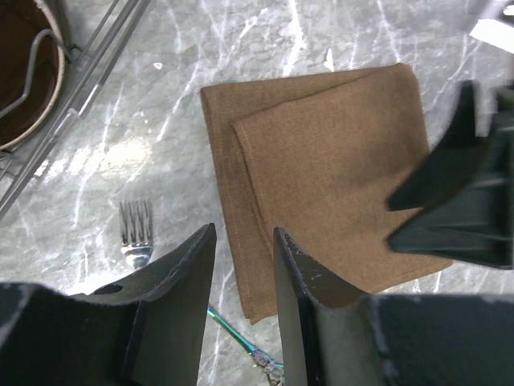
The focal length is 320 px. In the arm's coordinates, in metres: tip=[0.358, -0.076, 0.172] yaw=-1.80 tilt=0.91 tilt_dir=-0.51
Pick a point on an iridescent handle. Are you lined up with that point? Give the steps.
Iridescent handle: at (233, 331)
Where the gripper would land if it went straight down: (195, 210)
Gap right in the picture ≈ 0.039 m
Gap up in the picture ≈ -0.124 m
Picture right, in the arm's axes = (cos(yaw), sin(yaw)) = (cos(-1.80), sin(-1.80)) = (-0.227, -0.974)
Picture up, in the arm's axes = (-sin(yaw), cos(yaw)) = (0.974, -0.227)
Move = gap right * picture right + gap up * picture up = 0.039 * (-0.227, -0.974) + (-0.124) * (0.974, -0.227) = (-0.130, -0.010) m
New position = tip + move = (0.358, -0.076) + (-0.130, -0.010) = (0.228, -0.086) m
Distance to move = sqrt((-0.130)^2 + (-0.010)^2) = 0.130 m
Lined up (within 0.02 m)? 0.130 >= 0.02, so no
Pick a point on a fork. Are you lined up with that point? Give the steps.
Fork: at (136, 229)
Where the gripper would land if it went straight down: (195, 210)
Gap right in the picture ≈ -0.052 m
Gap up in the picture ≈ -0.017 m
Picture right, in the arm's axes = (cos(yaw), sin(yaw)) = (cos(-1.80), sin(-1.80)) = (-0.227, -0.974)
Picture up, in the arm's axes = (-sin(yaw), cos(yaw)) = (0.974, -0.227)
Move = gap right * picture right + gap up * picture up = -0.052 * (-0.227, -0.974) + (-0.017) * (0.974, -0.227) = (-0.005, 0.055) m
New position = tip + move = (0.358, -0.076) + (-0.005, 0.055) = (0.353, -0.021) m
Distance to move = sqrt((-0.005)^2 + 0.055^2) = 0.055 m
Lined up (within 0.02 m)? 0.055 >= 0.02, so no
